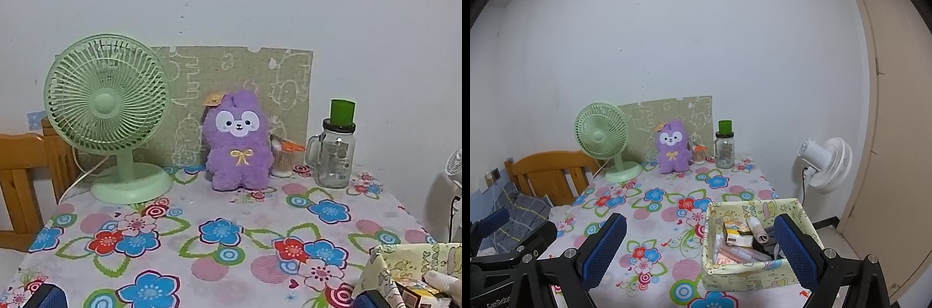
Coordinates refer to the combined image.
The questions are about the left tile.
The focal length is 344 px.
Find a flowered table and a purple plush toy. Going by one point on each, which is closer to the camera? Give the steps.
Flowered table: pixel (204, 302), depth: about 42.1 cm
Purple plush toy: pixel (238, 147), depth: about 68.4 cm
Depths: 42.1 < 68.4
Closer: flowered table
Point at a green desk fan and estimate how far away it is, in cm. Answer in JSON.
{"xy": [109, 112], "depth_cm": 53.3}
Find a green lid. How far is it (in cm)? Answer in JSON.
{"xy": [342, 112], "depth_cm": 64.9}
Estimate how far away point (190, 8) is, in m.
0.670
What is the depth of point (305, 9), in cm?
67.7
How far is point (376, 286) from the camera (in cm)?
33.0
